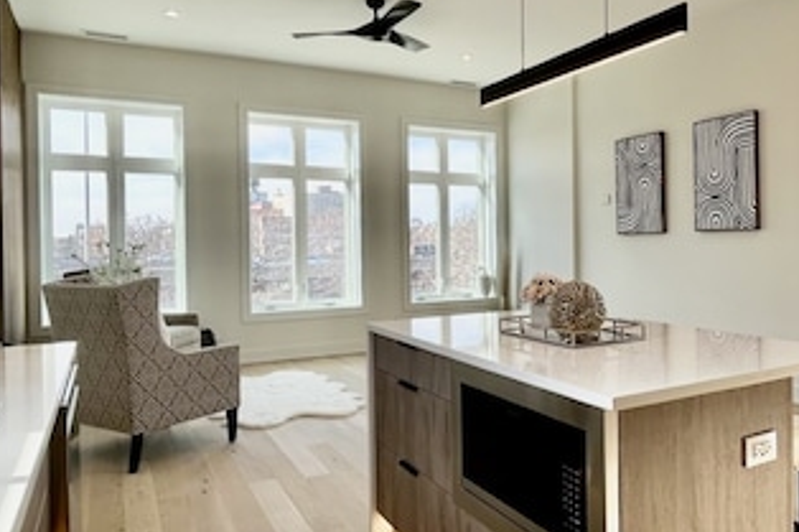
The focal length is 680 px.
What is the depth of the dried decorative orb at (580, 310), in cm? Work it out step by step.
Endpoints: (577, 279), (577, 341)
True span ≈ 19.5 cm
Span in pixels = 341 - 279 = 62 px
Distance from the camera = focal length × true span / span in pixels = 680 × 19.5 / 62 = 213.9 cm
